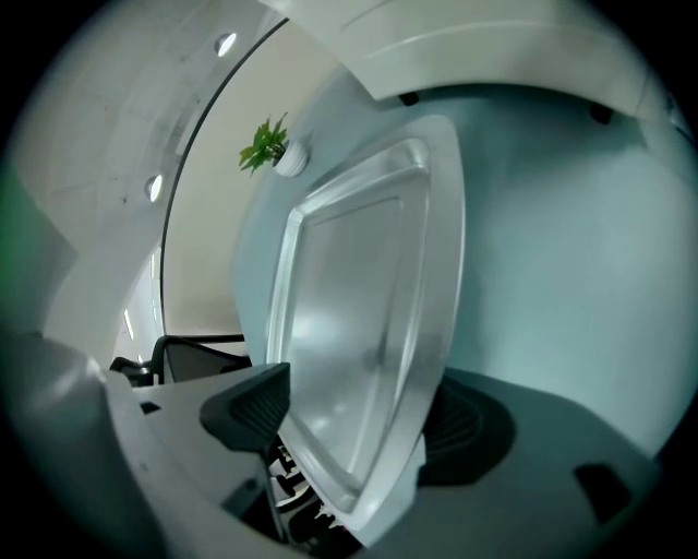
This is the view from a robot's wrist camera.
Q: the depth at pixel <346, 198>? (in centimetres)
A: approx. 16.1 cm
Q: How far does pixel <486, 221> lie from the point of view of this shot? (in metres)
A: approx. 0.083 m
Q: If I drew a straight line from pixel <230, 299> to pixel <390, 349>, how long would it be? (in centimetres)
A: approx. 73.2 cm
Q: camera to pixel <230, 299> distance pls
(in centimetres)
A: approx. 60.8 cm
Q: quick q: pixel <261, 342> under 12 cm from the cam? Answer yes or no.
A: no
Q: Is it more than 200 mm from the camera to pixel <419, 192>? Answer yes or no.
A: no
